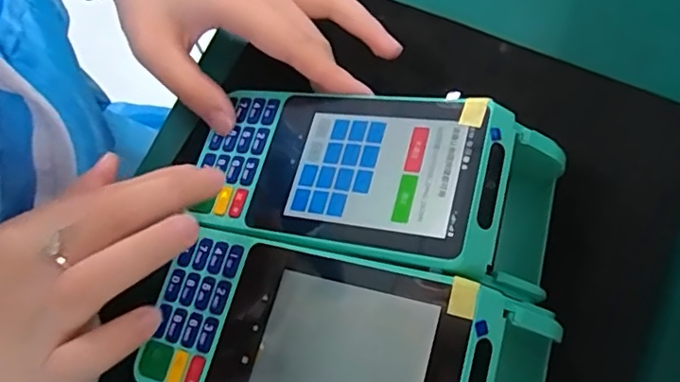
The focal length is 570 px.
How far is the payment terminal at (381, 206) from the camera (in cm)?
26.4
